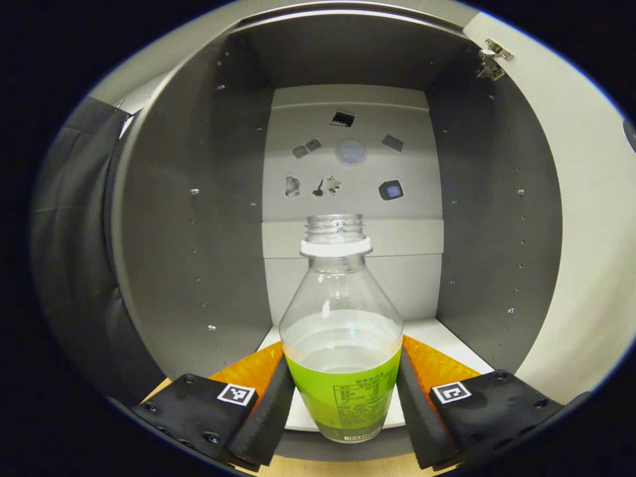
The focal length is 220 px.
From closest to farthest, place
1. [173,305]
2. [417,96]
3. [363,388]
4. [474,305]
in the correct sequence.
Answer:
[363,388], [173,305], [474,305], [417,96]

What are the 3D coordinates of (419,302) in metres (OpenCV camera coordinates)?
(0.191, 0.140, 0.355)

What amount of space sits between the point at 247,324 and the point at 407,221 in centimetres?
33.9

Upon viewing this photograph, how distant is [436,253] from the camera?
13.84 inches

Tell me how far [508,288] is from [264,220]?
41.2 centimetres

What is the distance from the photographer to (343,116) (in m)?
0.38

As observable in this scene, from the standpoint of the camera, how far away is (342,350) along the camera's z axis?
8.0 cm

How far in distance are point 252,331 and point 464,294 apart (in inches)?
13.91

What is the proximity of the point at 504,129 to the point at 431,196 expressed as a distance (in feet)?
0.72

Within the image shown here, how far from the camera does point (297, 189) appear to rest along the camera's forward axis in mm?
389

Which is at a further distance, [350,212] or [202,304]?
[350,212]

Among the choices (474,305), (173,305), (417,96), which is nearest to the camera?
(173,305)

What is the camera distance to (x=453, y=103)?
0.822ft

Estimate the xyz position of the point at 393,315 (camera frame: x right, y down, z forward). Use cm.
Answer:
(3.7, 4.5, 9.5)

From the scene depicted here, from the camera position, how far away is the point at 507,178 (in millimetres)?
168

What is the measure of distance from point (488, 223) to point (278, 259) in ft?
1.17

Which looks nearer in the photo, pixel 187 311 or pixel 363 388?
pixel 363 388

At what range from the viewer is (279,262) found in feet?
1.28

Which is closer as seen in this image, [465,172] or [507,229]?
[507,229]

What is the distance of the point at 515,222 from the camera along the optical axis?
0.531 feet

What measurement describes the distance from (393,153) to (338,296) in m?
0.38

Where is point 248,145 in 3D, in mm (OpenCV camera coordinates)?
(-122, -178, 316)

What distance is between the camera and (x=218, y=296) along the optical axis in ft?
0.77
